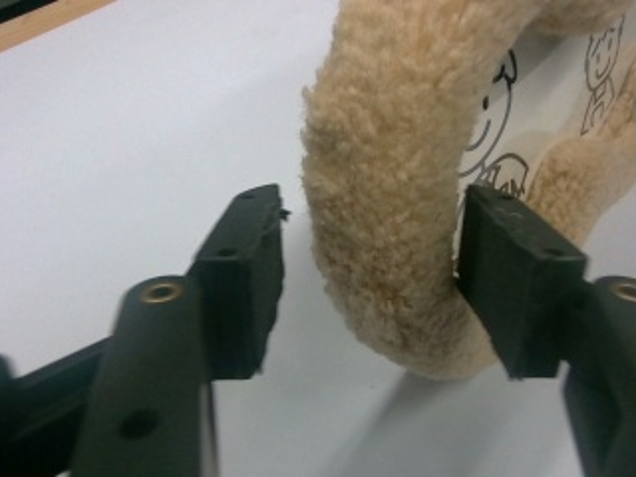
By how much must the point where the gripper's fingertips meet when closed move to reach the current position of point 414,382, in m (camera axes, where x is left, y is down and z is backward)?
(-0.022, 0.055, -0.042)

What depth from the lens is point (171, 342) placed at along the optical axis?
64 millimetres

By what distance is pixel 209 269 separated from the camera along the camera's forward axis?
7.8cm

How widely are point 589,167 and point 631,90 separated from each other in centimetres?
6.1

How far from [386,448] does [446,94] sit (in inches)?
4.45

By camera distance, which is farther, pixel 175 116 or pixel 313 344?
pixel 175 116

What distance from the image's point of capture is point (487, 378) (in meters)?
0.147

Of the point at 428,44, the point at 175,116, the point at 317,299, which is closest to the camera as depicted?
the point at 428,44

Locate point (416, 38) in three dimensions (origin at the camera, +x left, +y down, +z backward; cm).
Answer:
(-1.7, -3.5, -7.4)

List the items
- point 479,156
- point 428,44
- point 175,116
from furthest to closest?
point 175,116 → point 479,156 → point 428,44

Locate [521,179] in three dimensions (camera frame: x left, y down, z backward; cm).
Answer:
(-7.0, -2.0, -14.3)

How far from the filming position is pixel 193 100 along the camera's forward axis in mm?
265

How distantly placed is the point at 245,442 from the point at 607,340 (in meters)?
0.118

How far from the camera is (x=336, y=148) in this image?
8.0 centimetres

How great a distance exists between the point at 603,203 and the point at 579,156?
22 millimetres

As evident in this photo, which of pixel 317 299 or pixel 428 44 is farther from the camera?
pixel 317 299

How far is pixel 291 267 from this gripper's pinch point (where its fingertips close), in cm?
8.3

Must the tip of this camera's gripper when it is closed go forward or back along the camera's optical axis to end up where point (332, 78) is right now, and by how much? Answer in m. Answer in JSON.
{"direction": "back", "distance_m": 0.028}

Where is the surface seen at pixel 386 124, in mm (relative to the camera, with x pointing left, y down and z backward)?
(-12, -20, -76)

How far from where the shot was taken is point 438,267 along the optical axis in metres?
0.089

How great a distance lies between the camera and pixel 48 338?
0.578ft

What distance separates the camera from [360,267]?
88 millimetres

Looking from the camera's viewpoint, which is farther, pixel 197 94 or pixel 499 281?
pixel 197 94

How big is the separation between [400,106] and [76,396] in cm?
7.1

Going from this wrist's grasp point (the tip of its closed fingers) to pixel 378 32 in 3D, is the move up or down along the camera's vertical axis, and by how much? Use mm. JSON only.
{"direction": "up", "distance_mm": 32}

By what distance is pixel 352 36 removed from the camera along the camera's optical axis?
0.255 ft
